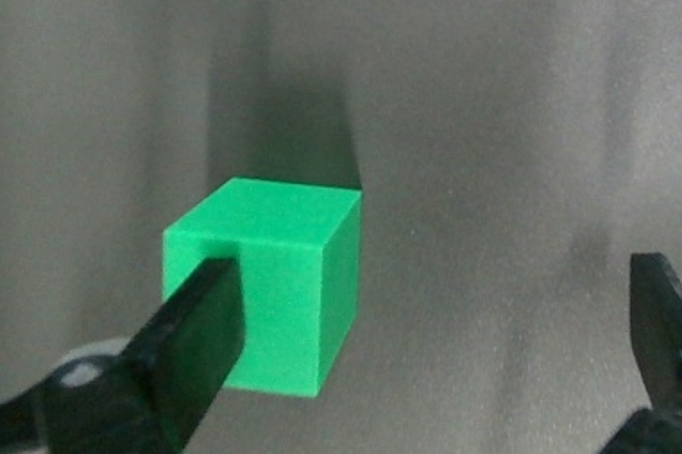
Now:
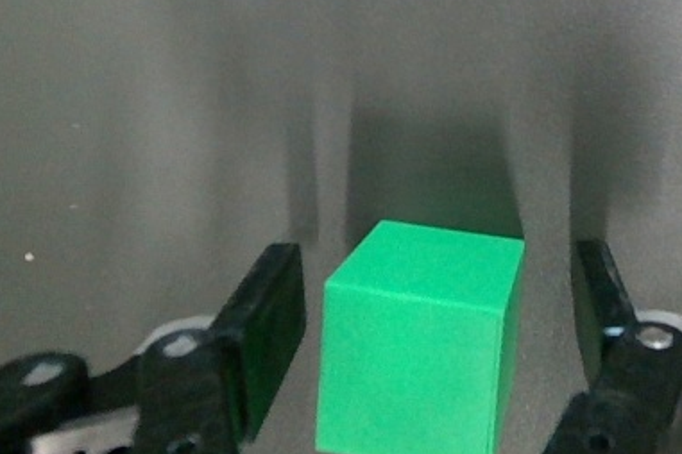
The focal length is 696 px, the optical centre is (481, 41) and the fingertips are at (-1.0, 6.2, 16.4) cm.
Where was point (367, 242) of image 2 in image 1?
[214, 195]
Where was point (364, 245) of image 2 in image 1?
[209, 198]
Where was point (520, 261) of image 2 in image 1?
[354, 207]
